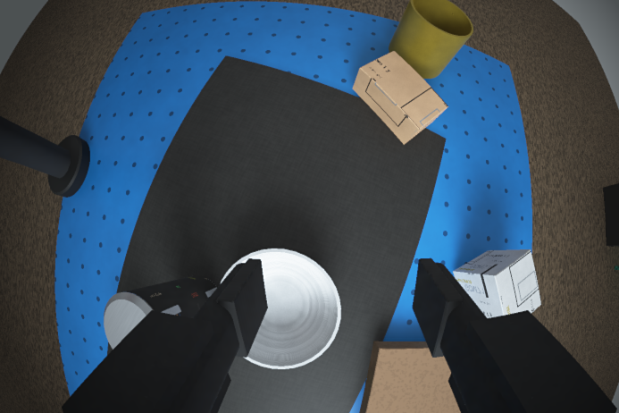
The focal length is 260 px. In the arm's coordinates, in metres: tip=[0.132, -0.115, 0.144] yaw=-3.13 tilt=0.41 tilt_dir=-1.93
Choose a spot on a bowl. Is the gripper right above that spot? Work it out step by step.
Bowl: at (294, 310)
Going straight down, the gripper lands at: (319, 266)
Gap right in the picture: about -0.024 m
Gap up in the picture: about -0.049 m
Picture right, in the arm's axes = (cos(yaw), sin(yaw)) = (cos(-3.13), sin(-3.13)) = (-1.000, -0.012)
Picture up, in the arm's axes = (-sin(yaw), cos(yaw)) = (0.012, -1.000)
Move = gap right * picture right + gap up * picture up = -0.024 * (-1.000, -0.012) + (-0.049) * (0.012, -1.000) = (0.023, 0.049) m
Target = tip + move = (0.132, -0.115) + (0.023, 0.049) = (0.155, -0.066) m
Length of the move = sqrt(0.023^2 + 0.049^2) = 0.054 m
Lined up (within 0.02 m)? 0.054 >= 0.02, so no
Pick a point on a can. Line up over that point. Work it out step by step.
Can: at (154, 299)
Going straight down, the gripper lands at: (319, 266)
Gap right in the picture: about -0.113 m
Gap up in the picture: about -0.020 m
Picture right, in the arm's axes = (cos(yaw), sin(yaw)) = (cos(-3.13), sin(-3.13)) = (-1.000, -0.012)
Picture up, in the arm's axes = (-sin(yaw), cos(yaw)) = (0.012, -1.000)
Move = gap right * picture right + gap up * picture up = -0.113 * (-1.000, -0.012) + (-0.020) * (0.012, -1.000) = (0.113, 0.021) m
Target = tip + move = (0.132, -0.115) + (0.113, 0.021) = (0.245, -0.094) m
Length of the move = sqrt(0.113^2 + 0.021^2) = 0.115 m
Lined up before moving (within 0.02 m)? 0.115 >= 0.02, so no
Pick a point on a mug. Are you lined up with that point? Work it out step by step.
Mug: at (427, 38)
Going straight down, the gripper lands at: (319, 266)
Gap right in the picture: about 0.124 m
Gap up in the picture: about 0.257 m
Picture right, in the arm's axes = (cos(yaw), sin(yaw)) = (cos(-3.13), sin(-3.13)) = (-1.000, -0.012)
Picture up, in the arm's axes = (-sin(yaw), cos(yaw)) = (0.012, -1.000)
Move = gap right * picture right + gap up * picture up = 0.124 * (-1.000, -0.012) + 0.257 * (0.012, -1.000) = (-0.121, -0.258) m
Target = tip + move = (0.132, -0.115) + (-0.121, -0.258) = (0.011, -0.373) m
Length of the move = sqrt((-0.121)^2 + (-0.258)^2) = 0.285 m
Lined up (within 0.02 m)? 0.285 >= 0.02, so no
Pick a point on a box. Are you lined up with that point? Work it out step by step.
Box: at (501, 282)
Going straight down, the gripper lands at: (319, 266)
Gap right in the picture: about 0.175 m
Gap up in the picture: about -0.022 m
Picture right, in the arm's axes = (cos(yaw), sin(yaw)) = (cos(-3.13), sin(-3.13)) = (-1.000, -0.012)
Picture up, in the arm's axes = (-sin(yaw), cos(yaw)) = (0.012, -1.000)
Move = gap right * picture right + gap up * picture up = 0.175 * (-1.000, -0.012) + (-0.022) * (0.012, -1.000) = (-0.175, 0.020) m
Target = tip + move = (0.132, -0.115) + (-0.175, 0.020) = (-0.043, -0.095) m
Length of the move = sqrt((-0.175)^2 + 0.020^2) = 0.176 m
Lined up (within 0.02 m)? 0.176 >= 0.02, so no
